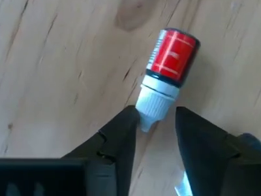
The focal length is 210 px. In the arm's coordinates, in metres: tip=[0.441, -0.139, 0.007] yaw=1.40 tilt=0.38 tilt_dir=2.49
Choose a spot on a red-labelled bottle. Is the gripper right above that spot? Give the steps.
Red-labelled bottle: at (170, 64)
Spot straight below the gripper: (159, 116)
Offset right in the image ≈ -0.003 m
Offset up in the image ≈ 0.025 m
Image right, in the arm's axes = (cos(yaw), sin(yaw)) = (cos(1.40), sin(1.40)) = (0.170, 0.985)
Image up, in the arm's axes = (-sin(yaw), cos(yaw)) = (-0.985, 0.170)
Move = offset right × image right + offset up × image up = -0.003 × (0.170, 0.985) + 0.025 × (-0.985, 0.170) = (-0.025, 0.001) m
New position = tip + move = (0.441, -0.139) + (-0.025, 0.001) = (0.416, -0.138) m
Length of the move = √((-0.025)² + 0.001²) = 0.025 m
Lined up (within 0.02 m)? 0.025 ≥ 0.02, so no
